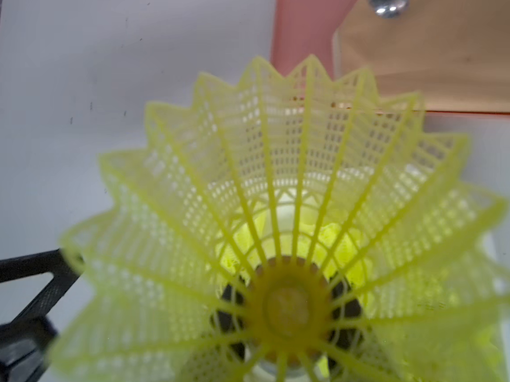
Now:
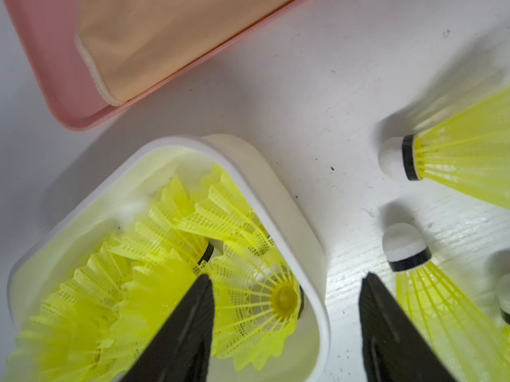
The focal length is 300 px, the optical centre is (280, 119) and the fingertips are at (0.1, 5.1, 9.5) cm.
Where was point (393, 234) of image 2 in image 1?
out of view
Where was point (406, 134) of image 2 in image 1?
out of view
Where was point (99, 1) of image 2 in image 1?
[368, 20]
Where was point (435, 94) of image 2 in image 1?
out of view
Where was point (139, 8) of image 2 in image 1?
[401, 44]
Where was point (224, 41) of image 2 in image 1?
[466, 112]
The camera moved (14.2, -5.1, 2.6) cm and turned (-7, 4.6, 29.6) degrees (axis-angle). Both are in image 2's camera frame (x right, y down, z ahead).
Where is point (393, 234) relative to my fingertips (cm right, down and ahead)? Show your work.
Match in image 1: out of view, so can't triangulate
Depth ≈ 19.4 cm
Right of the camera ≈ 7.3 cm
Down from the camera ≈ 7.0 cm
Offset = (right, down, depth) − fingertips = (7.3, 7.0, 19.4) − (0.1, 5.1, 9.5) = (7.2, 1.9, 9.9) cm
Is that point where the fingertips would close? no
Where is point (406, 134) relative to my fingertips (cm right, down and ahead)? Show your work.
Match in image 1: out of view, so can't triangulate
Depth ≈ 19.8 cm
Right of the camera = (x − centre x) × depth ÷ focal length = (406 − 280) × 19.8 ÷ 300 = 8.3 cm
Down from the camera = (y − centre y) × depth ÷ focal length = (134 − 119) × 19.8 ÷ 300 = 1.0 cm
Offset = (right, down, depth) − fingertips = (8.3, 1.0, 19.8) − (0.1, 5.1, 9.5) = (8.2, -4.1, 10.3) cm
Is that point where the fingertips would close? no
